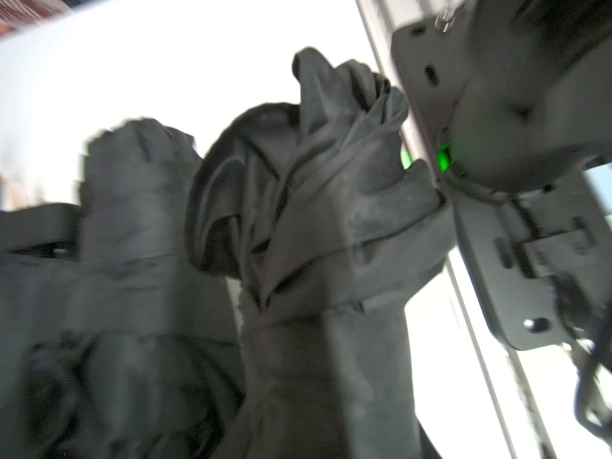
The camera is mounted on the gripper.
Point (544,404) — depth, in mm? Point (544,404) sits about 118 mm away.
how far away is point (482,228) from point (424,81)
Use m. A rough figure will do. About 0.10 m, straight-line.
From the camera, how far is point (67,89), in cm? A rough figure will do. I'd say 24 cm.
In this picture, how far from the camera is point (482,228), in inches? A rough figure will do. Roughly 5 in from the viewpoint.
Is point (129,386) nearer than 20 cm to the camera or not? Yes.
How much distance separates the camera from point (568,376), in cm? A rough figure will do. The camera is 12 cm from point (568,376).
